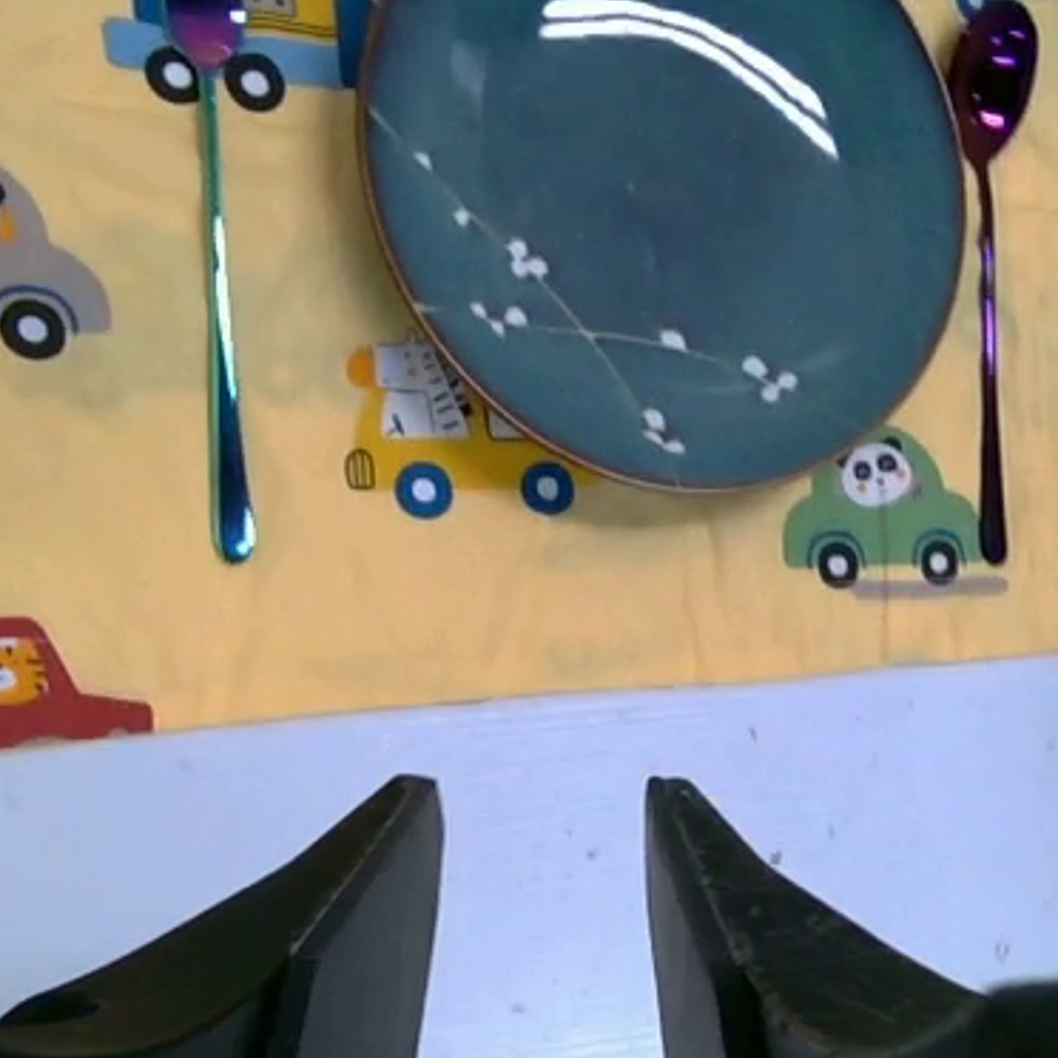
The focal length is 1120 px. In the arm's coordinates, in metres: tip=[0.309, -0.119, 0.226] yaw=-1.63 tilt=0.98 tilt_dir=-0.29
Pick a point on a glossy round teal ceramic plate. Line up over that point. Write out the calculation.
Glossy round teal ceramic plate: at (666, 220)
Where the gripper would land: (344, 759)
Offset right in the image ≈ 0.105 m
Offset up in the image ≈ 0.182 m
Image right, in the arm's axes = (cos(yaw), sin(yaw)) = (cos(-1.63), sin(-1.63)) = (-0.059, -0.998)
Image up, in the arm's axes = (-sin(yaw), cos(yaw)) = (0.998, -0.059)
Move = offset right * image right + offset up * image up = 0.105 * (-0.059, -0.998) + 0.182 * (0.998, -0.059) = (0.175, -0.116) m
Goal = tip + move = (0.309, -0.119) + (0.175, -0.116) = (0.484, -0.235) m
Length of the move = sqrt(0.175^2 + (-0.116)^2) = 0.210 m
Lined up before moving (within 0.02 m)? 0.210 >= 0.02, so no
